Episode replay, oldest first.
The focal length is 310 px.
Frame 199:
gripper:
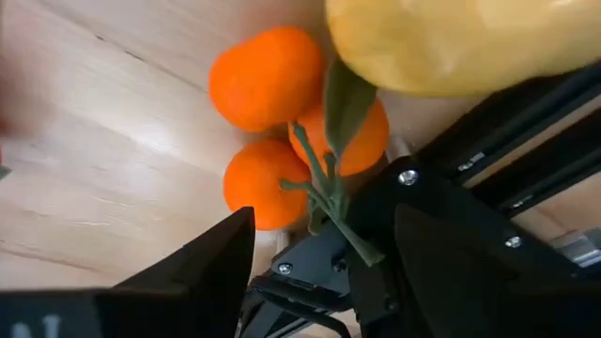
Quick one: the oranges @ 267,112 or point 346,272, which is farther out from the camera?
Point 346,272

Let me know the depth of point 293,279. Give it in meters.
0.198 metres

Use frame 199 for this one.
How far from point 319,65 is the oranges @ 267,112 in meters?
0.024 metres

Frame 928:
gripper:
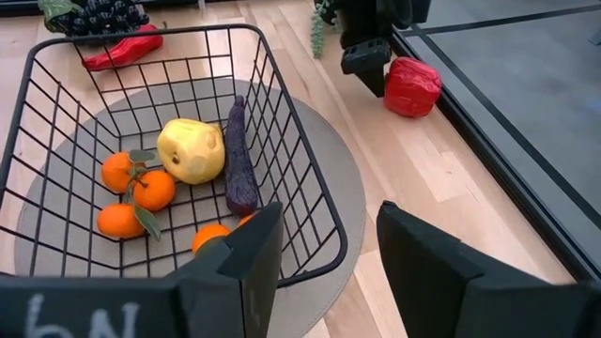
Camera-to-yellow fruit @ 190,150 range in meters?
0.313 metres

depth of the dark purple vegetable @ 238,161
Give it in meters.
0.336 metres

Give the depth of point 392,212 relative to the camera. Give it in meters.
0.096 metres

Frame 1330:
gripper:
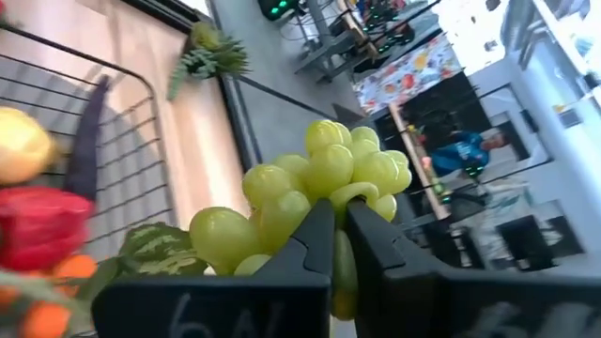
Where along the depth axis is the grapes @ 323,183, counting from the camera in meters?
0.112 metres

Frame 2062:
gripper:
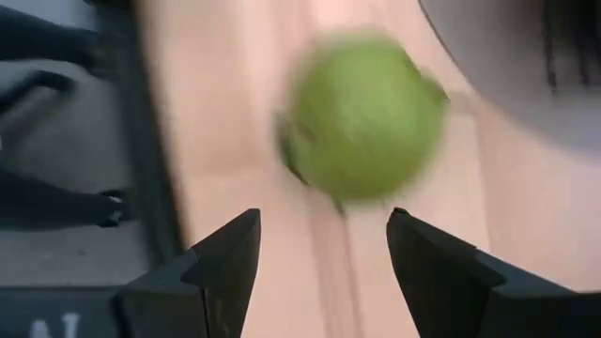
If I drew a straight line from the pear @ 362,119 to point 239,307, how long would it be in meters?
0.074 metres

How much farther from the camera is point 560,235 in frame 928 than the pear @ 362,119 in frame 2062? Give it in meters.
0.255 metres

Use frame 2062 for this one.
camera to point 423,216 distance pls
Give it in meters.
0.193 metres

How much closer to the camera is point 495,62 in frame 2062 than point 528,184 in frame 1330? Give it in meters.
3.751 metres

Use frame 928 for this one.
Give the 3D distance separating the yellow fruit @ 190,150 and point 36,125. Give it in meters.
0.238 metres

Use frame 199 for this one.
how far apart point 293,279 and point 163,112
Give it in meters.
0.128 metres

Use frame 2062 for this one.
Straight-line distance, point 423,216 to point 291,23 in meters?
0.145 metres

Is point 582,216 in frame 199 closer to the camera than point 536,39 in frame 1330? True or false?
True

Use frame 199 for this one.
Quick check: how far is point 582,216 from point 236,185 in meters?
0.248 metres

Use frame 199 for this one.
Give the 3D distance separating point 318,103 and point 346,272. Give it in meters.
0.127 metres

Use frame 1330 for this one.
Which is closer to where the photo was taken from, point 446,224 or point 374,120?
Point 446,224

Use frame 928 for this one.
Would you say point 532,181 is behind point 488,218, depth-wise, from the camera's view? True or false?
True

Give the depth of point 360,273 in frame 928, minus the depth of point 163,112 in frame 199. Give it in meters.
0.178 metres

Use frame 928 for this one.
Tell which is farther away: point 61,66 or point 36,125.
Point 61,66

